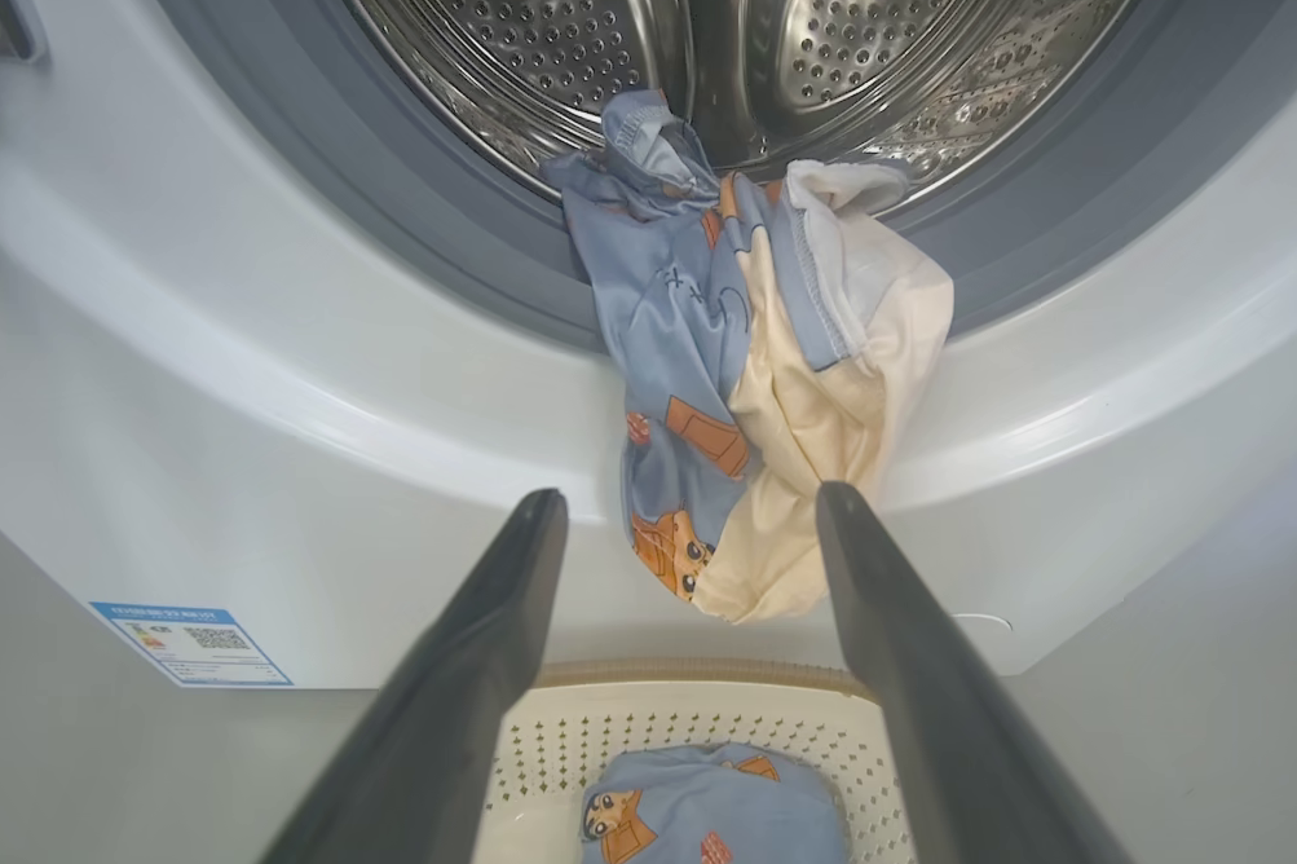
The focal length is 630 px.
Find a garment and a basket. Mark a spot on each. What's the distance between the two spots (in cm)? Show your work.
Garment: at (724, 807), depth ≈ 34.0 cm
Basket: at (603, 710), depth ≈ 32.6 cm
Offset across the image ≈ 8.8 cm
Depth offset = 34.0 - 32.6 = 1.4 cm
Straight-line distance = √(offset across the image² + depth offset²) = √(8.8² + 1.4²) = 8.9 cm
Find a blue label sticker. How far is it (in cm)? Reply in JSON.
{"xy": [195, 642], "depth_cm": 31.8}
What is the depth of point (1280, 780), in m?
0.454
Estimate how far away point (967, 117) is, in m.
0.459
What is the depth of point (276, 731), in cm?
37.8
